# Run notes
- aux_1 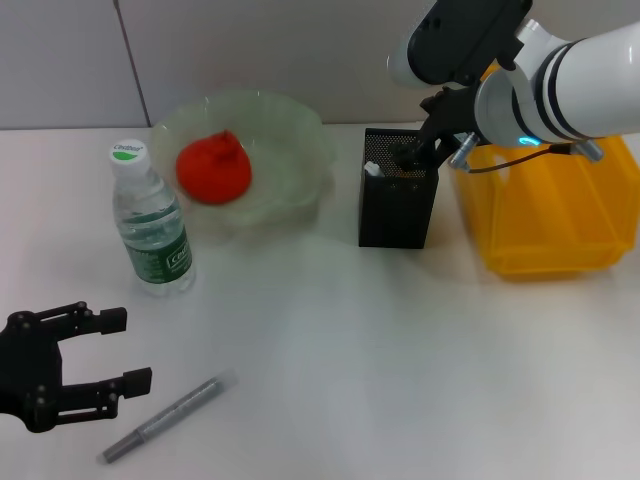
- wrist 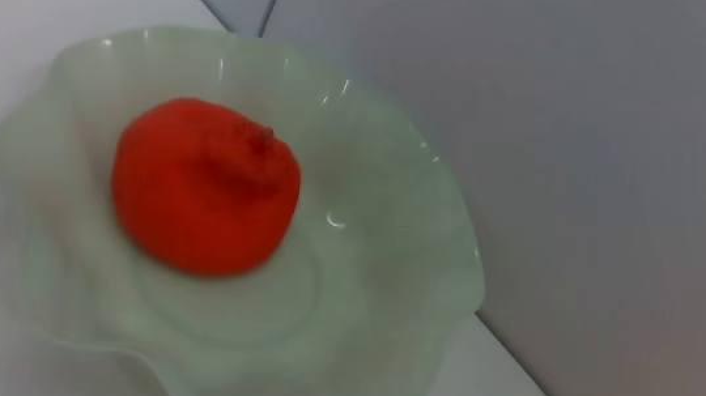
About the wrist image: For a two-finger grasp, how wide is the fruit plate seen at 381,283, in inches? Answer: 8.2 inches
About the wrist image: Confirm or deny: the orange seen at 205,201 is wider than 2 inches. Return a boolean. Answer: true
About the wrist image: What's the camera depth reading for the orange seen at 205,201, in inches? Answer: 13.5 inches
